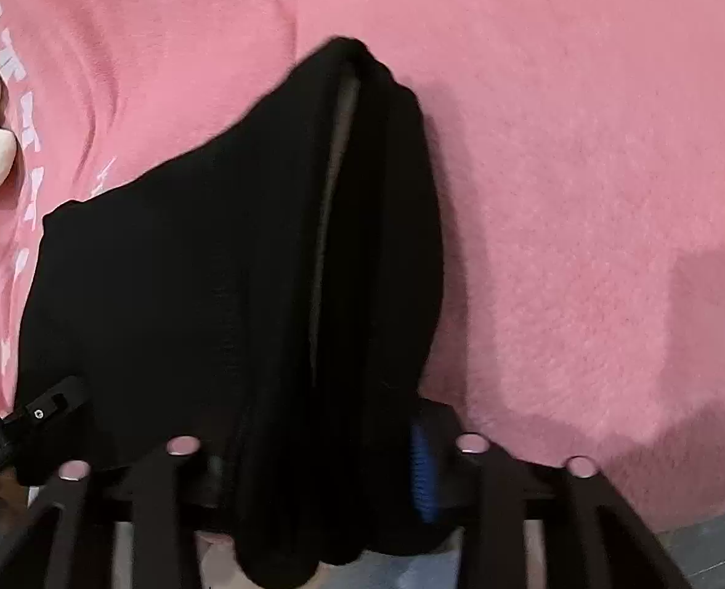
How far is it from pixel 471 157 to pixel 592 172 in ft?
0.141

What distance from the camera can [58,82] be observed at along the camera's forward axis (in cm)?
35.0

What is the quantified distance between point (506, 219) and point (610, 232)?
0.111ft

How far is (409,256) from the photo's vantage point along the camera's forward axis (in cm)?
11.0

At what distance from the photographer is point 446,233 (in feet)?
0.394

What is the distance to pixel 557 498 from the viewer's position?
0.067 metres

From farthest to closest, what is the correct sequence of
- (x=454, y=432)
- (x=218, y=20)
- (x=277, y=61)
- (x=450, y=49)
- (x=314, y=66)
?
(x=218, y=20), (x=277, y=61), (x=450, y=49), (x=314, y=66), (x=454, y=432)

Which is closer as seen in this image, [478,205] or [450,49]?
[478,205]

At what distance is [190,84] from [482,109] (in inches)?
11.07

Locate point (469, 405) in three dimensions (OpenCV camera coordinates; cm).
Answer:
(3.1, 3.2, 10.3)

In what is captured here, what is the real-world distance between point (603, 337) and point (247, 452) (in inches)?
3.81

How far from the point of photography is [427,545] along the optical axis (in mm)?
92

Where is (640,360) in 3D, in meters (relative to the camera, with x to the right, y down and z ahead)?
(0.075, 0.019, 0.081)

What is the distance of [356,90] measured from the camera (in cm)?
11.2

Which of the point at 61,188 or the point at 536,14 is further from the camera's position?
the point at 61,188

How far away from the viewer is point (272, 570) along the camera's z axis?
8.4cm

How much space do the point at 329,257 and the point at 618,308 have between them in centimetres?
8.3

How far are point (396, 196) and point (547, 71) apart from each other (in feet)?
0.261

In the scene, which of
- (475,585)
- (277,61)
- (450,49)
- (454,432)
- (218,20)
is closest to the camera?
(475,585)

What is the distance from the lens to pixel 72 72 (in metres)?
0.336

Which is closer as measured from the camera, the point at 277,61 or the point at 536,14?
the point at 536,14

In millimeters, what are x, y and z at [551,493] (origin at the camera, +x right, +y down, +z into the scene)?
(43, 44, 69)

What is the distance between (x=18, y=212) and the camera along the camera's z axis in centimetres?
48.5
